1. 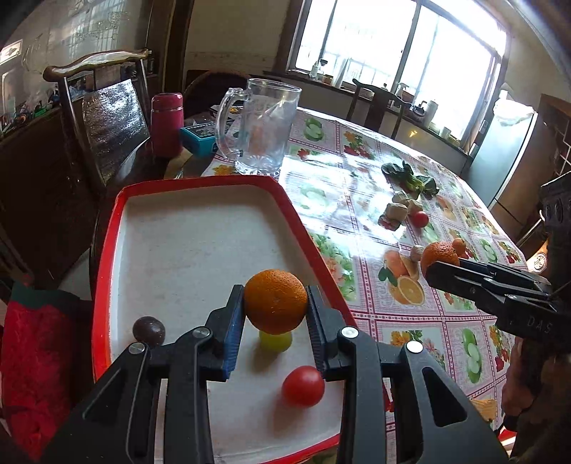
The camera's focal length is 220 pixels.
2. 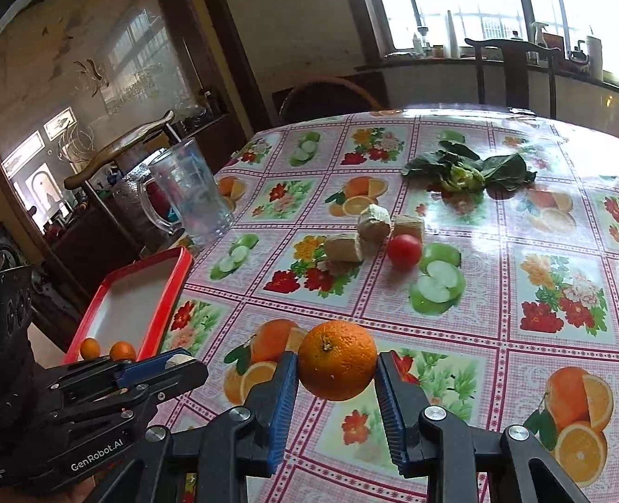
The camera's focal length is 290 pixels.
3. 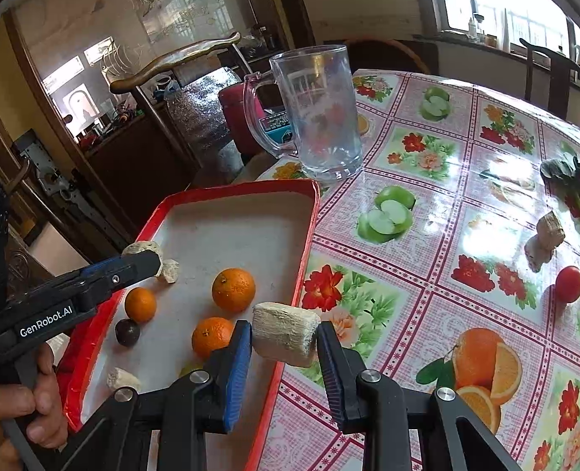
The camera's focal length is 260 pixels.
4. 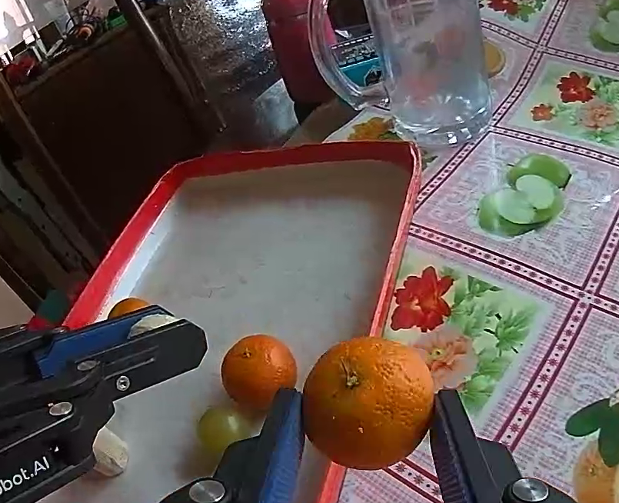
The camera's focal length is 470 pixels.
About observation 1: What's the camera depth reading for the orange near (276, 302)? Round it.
10 centimeters
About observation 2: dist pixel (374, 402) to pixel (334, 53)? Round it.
180 centimeters
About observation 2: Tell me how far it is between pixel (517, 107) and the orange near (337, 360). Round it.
145 centimeters
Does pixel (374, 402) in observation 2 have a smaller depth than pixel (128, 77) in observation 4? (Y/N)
Y
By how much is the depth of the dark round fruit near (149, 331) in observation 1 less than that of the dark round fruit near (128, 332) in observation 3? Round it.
6 centimeters
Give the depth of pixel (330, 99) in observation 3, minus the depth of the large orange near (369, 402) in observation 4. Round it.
12 centimeters
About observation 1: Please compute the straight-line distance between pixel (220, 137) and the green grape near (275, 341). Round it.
26 centimeters
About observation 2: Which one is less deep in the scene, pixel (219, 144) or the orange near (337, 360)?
the orange near (337, 360)
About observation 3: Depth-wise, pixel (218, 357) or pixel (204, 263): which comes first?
pixel (218, 357)
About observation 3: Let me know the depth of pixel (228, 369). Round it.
8 centimeters
